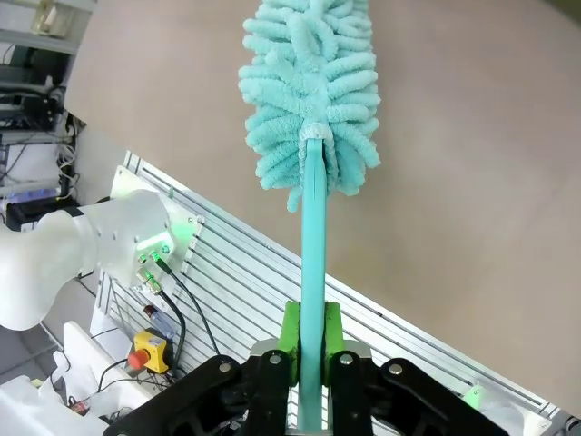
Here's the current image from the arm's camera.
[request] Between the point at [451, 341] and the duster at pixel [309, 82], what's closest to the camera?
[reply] The duster at pixel [309, 82]
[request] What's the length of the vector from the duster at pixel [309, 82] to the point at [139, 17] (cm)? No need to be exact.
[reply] About 46 cm
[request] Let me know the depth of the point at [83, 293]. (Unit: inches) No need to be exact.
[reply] About 72 in
